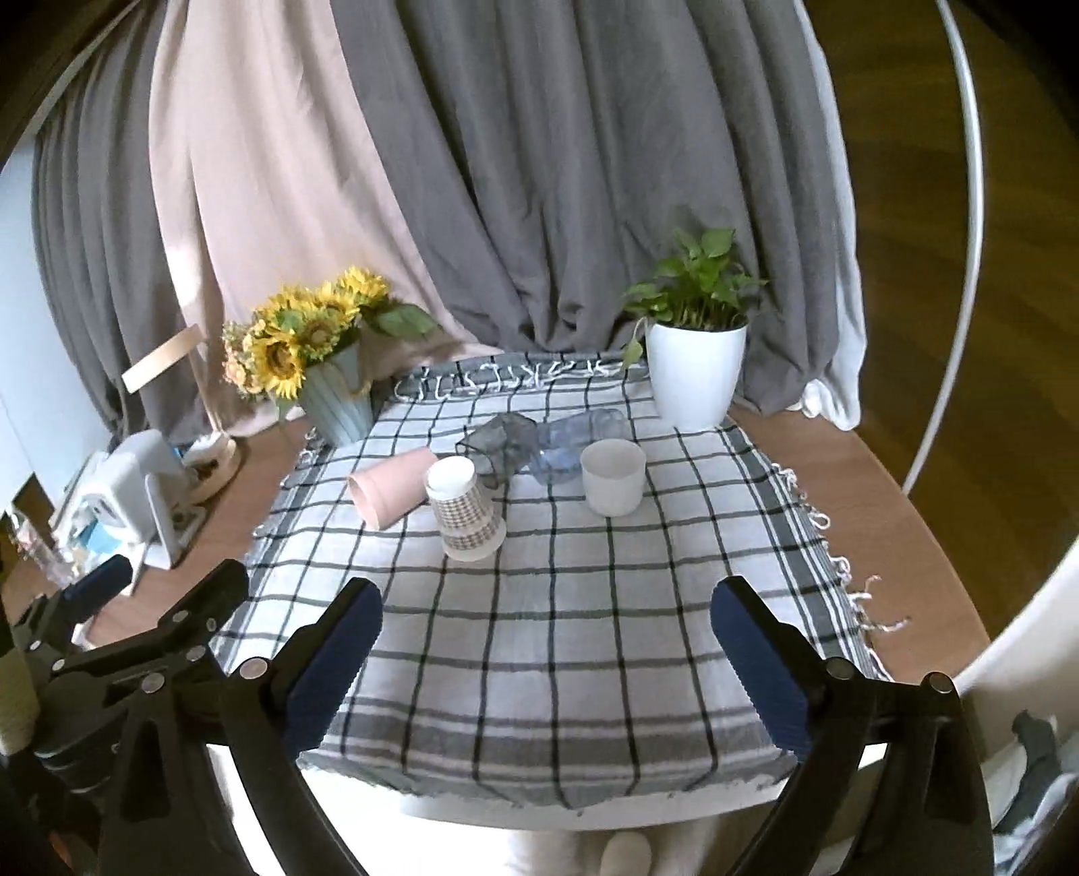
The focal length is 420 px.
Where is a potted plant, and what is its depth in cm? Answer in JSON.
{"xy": [695, 378], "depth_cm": 49.3}
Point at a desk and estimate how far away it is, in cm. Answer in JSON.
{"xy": [858, 483], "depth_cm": 42.9}
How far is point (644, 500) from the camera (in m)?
0.457
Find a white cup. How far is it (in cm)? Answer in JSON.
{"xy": [612, 477], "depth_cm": 40.4}
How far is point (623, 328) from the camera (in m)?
0.664
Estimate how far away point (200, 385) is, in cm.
61.8
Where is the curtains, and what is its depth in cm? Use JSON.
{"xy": [540, 169], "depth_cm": 50.3}
